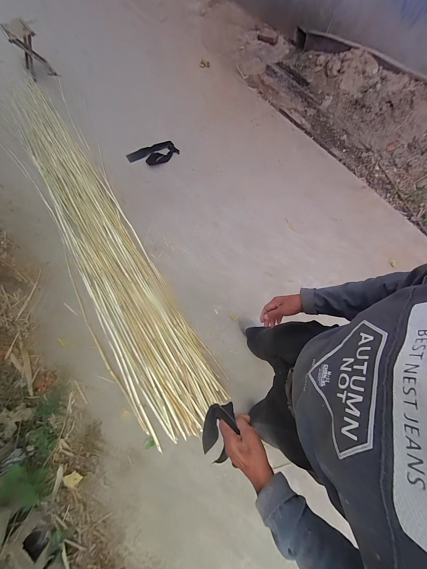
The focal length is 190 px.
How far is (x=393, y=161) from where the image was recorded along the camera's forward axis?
5.760ft

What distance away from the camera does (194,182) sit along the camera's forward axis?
173.0 cm

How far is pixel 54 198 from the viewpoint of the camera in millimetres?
1590

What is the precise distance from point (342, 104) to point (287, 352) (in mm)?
2580

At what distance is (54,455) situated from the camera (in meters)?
1.07

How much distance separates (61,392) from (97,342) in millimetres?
340

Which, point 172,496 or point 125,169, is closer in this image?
point 172,496

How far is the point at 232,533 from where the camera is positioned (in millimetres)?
1030

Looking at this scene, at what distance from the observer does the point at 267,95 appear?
2013mm

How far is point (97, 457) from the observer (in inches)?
42.83

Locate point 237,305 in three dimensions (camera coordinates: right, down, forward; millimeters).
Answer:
(168, 147, 1374)

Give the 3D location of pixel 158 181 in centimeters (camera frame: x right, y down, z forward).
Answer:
(-49.6, -93.2, 174.5)

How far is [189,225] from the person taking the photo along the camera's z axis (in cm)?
169.7

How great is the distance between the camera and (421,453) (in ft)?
0.51

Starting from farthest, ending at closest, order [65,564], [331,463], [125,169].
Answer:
[125,169]
[65,564]
[331,463]

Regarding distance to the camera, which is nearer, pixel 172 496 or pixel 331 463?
pixel 331 463

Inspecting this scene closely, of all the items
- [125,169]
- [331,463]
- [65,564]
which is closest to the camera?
[331,463]

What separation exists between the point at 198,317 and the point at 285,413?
92.0 centimetres

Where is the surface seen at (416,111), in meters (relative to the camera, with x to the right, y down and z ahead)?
(1.746, -1.495, 1.662)

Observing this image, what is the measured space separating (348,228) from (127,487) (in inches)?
89.95

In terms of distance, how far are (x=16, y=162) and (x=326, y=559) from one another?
2825 mm

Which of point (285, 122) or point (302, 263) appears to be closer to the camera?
point (302, 263)

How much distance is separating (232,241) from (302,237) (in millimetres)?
551
